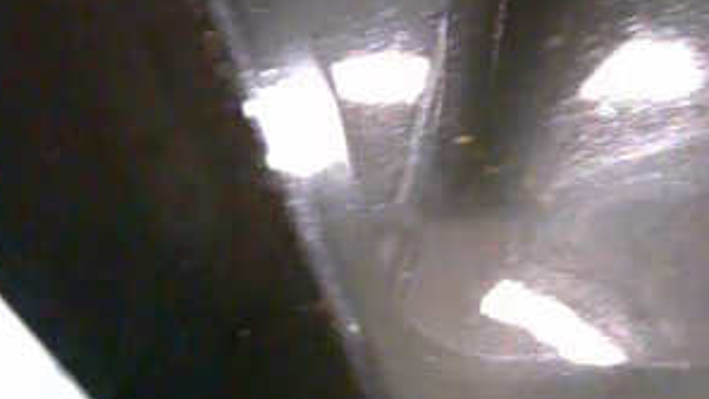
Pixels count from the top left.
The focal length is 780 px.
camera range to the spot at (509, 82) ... 8.5 cm
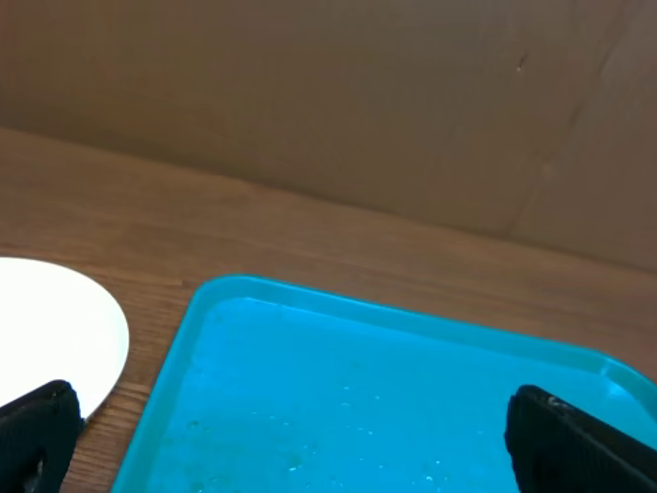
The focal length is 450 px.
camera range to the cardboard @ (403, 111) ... 57.0 cm
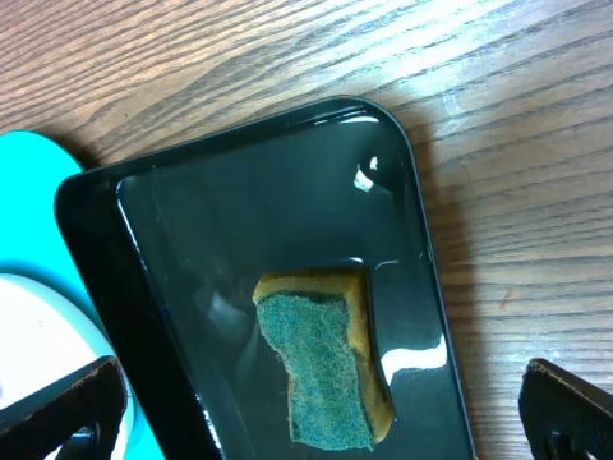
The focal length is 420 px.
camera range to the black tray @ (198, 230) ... 23.6 cm
